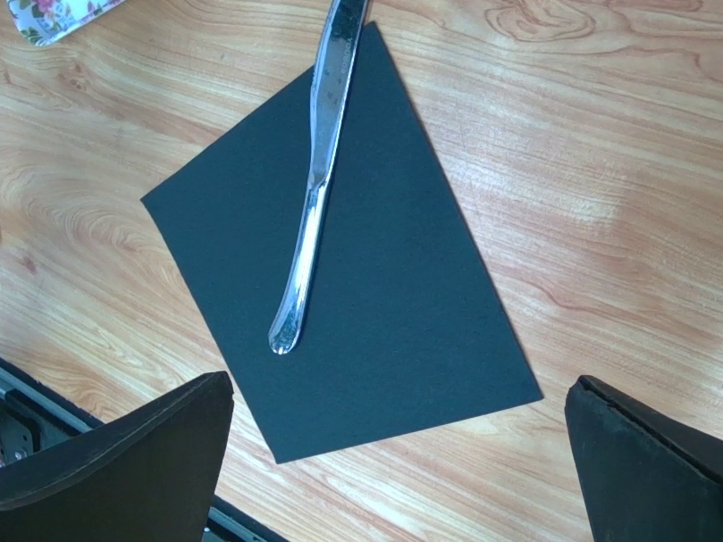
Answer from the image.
<question>If I nudge the gripper to the left, will it move away from the black napkin at (x=369, y=309)? Return JSON.</question>
<answer>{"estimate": false}</answer>
<question>gripper close to the pale knife at (x=315, y=202): should it move right or left to line up? Return JSON.</question>
<answer>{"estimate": "left"}</answer>
<question>To get to the pale knife at (x=315, y=202), does the black napkin at (x=369, y=309) need to travel up or down in the frame? Return JSON.</question>
<answer>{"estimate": "up"}</answer>
